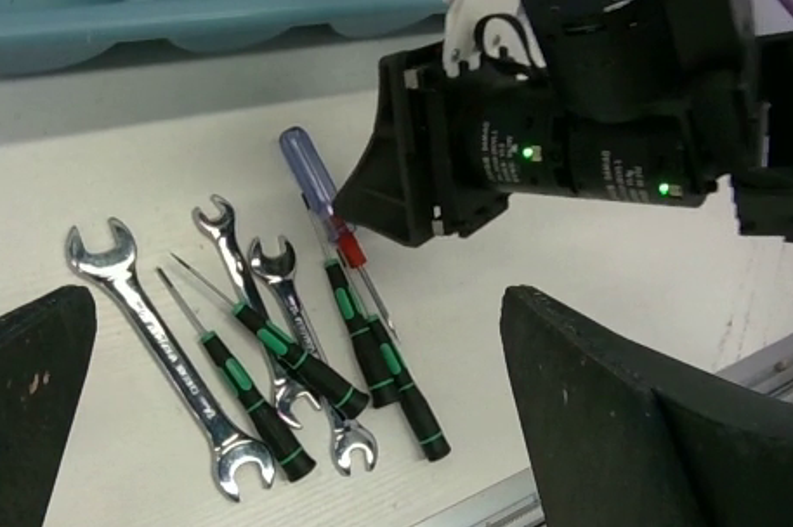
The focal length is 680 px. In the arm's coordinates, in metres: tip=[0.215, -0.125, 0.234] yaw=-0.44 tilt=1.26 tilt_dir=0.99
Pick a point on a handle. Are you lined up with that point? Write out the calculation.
Handle: at (415, 409)
Where the gripper would land if lowered straight down: (131, 399)
Error right in the image ≈ 0.173 m
Error up in the image ≈ -0.001 m
Image right, in the arm's axes = (cos(yaw), sin(yaw)) = (cos(-0.44), sin(-0.44)) = (0.905, -0.426)
Image up, in the arm's axes = (-sin(yaw), cos(yaw)) = (0.426, 0.905)
Move = error right × image right + error up × image up = 0.173 × (0.905, -0.426) + (-0.001) × (0.426, 0.905) = (0.156, -0.075) m
Goal = tip + move = (0.215, -0.125) + (0.156, -0.075) = (0.371, -0.200) m
Distance to move = √(0.156² + (-0.075)²) = 0.173 m
Lined up (within 0.02 m)? 0.173 ≥ 0.02, so no
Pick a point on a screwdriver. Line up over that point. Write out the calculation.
Screwdriver: at (295, 465)
Where the gripper would land if lowered straight down: (131, 399)
Error right in the image ≈ 0.091 m
Error up in the image ≈ -0.034 m
Image right, in the arm's axes = (cos(yaw), sin(yaw)) = (cos(-0.44), sin(-0.44)) = (0.905, -0.426)
Image up, in the arm's axes = (-sin(yaw), cos(yaw)) = (0.426, 0.905)
Move = error right × image right + error up × image up = 0.091 × (0.905, -0.426) + (-0.034) × (0.426, 0.905) = (0.068, -0.070) m
Goal = tip + move = (0.215, -0.125) + (0.068, -0.070) = (0.283, -0.195) m
Distance to move = √(0.068² + (-0.070)²) = 0.098 m
Lined up before the move (within 0.02 m)? 0.098 ≥ 0.02, so no
